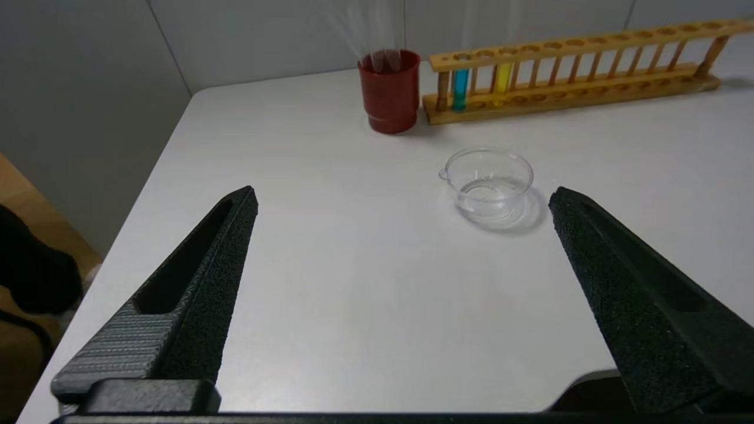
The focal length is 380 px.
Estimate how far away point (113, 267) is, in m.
0.399
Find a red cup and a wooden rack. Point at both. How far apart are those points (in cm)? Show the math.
Red cup: pixel (389, 87), depth ≈ 47.9 cm
Wooden rack: pixel (509, 98), depth ≈ 52.6 cm
Offset across the image ≈ 16.9 cm
Depth offset = 52.6 − 47.9 = 4.7 cm
Straight-line distance = √(offset across the image² + depth offset²) = √(16.9² + 4.7²) = 17.5 cm
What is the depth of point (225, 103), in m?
0.623
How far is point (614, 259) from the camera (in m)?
0.091
